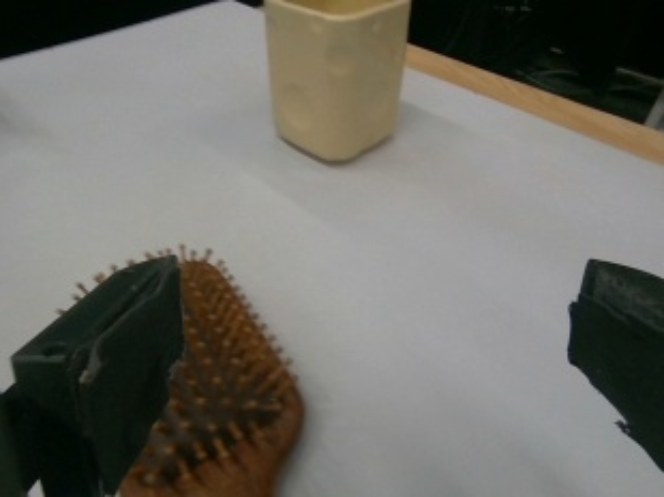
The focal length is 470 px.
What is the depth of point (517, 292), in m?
0.268
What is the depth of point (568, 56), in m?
1.679
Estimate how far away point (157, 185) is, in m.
0.341
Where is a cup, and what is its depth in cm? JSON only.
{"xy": [335, 37], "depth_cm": 28.6}
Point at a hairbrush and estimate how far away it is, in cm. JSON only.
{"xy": [204, 470], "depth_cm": 18.1}
